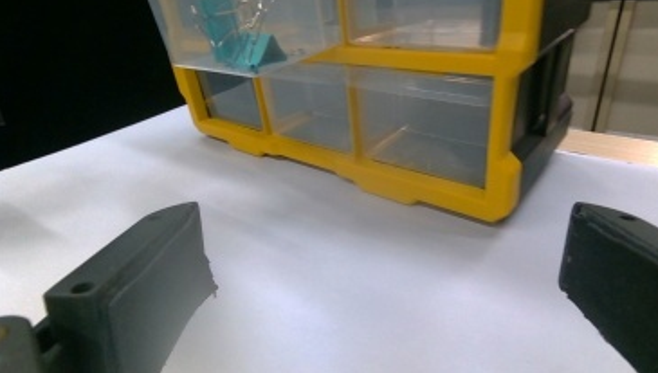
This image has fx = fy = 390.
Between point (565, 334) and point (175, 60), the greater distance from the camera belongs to point (175, 60).
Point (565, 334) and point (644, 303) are 0.149 metres apart.
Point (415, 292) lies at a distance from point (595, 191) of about 0.180 metres.
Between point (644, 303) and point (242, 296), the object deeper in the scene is point (242, 296).
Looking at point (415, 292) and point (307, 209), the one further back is point (307, 209).
